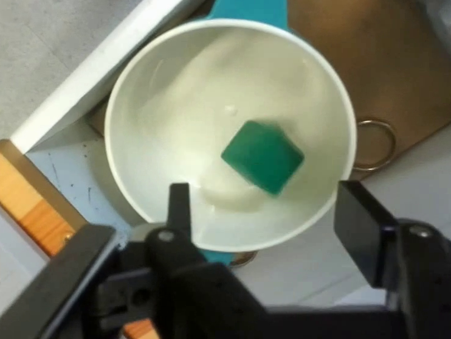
> To blur out the part of the cream bowl at (147,100) for privacy, which half of the image can stay sharp, left or right? Return JSON.
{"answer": "right"}
> Sliding the cream bowl at (147,100) straight sideways out of the frame, which way is the shorter trip, left or right? Return JSON.
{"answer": "left"}
